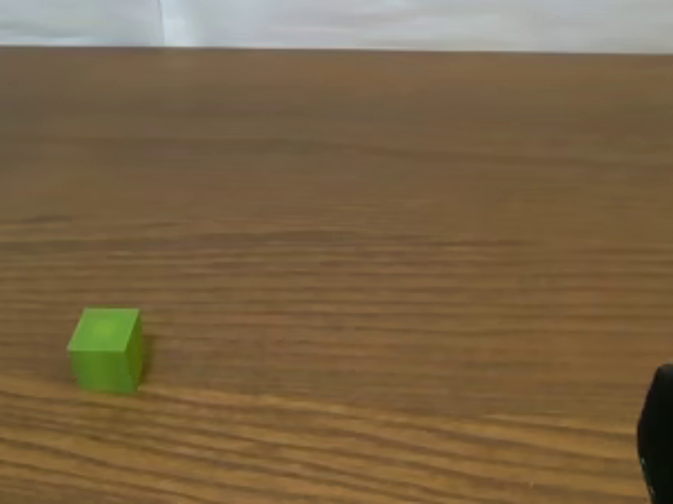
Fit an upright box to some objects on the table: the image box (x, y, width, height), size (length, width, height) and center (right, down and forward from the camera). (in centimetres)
green cube: [69, 309, 75, 84]; [2.9, 2.4, 2.5]; [-10.3, 4.7, 33.2] cm

